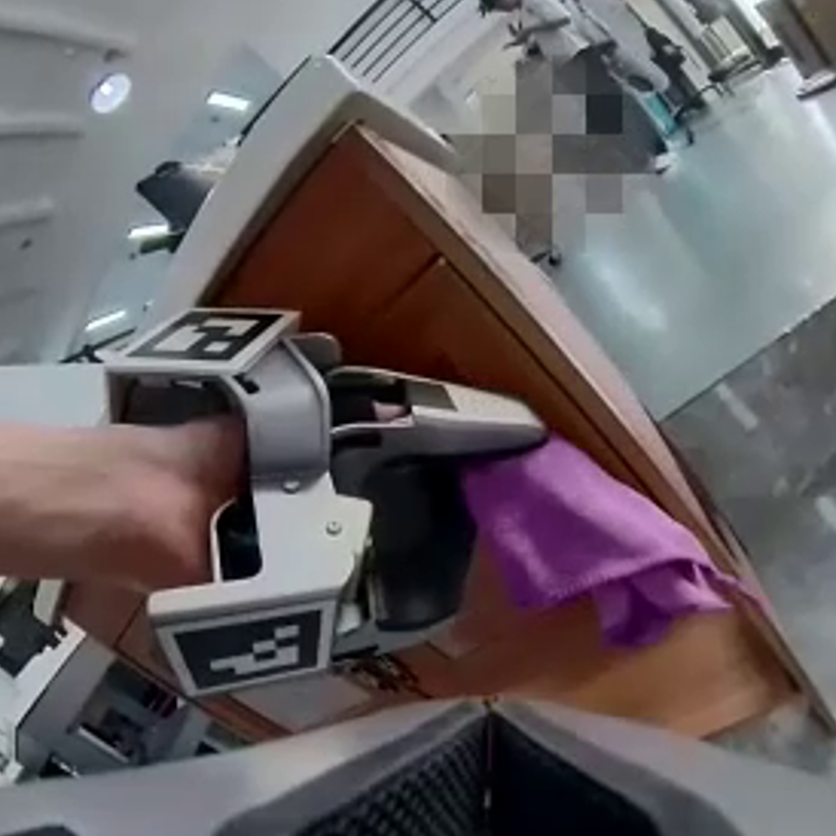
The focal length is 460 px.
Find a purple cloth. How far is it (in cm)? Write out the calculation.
Location: (572, 529)
Endpoints: (469, 471), (678, 619)
Size in the image = sqrt((678 - 469)^2 + (619 - 471)^2) = 256 px
Actual size ≈ 12.2 cm
Distance from the camera = focal length * actual size / size in the image = 460 * 12.2 / 256 = 21.9 cm
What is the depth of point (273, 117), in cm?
16.0
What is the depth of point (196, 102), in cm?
436.1
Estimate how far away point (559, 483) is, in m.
0.214
